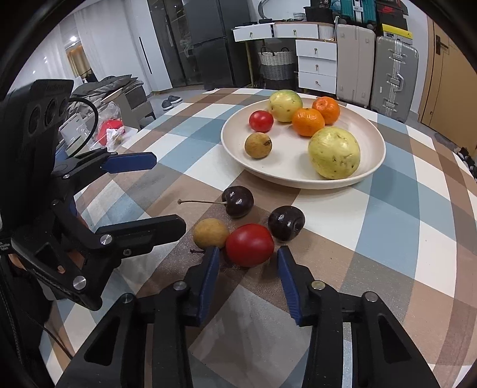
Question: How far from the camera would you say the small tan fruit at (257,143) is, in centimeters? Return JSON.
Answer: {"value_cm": 20.5}

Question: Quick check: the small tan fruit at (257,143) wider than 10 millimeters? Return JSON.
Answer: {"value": true}

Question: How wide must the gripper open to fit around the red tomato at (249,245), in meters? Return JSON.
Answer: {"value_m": 0.036}

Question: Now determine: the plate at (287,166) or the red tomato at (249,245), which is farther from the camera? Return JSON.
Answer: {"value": "plate"}

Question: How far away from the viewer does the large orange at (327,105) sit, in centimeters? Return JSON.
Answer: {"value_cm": 23.2}

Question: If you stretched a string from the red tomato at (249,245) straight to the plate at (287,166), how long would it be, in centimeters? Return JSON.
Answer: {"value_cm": 11.9}

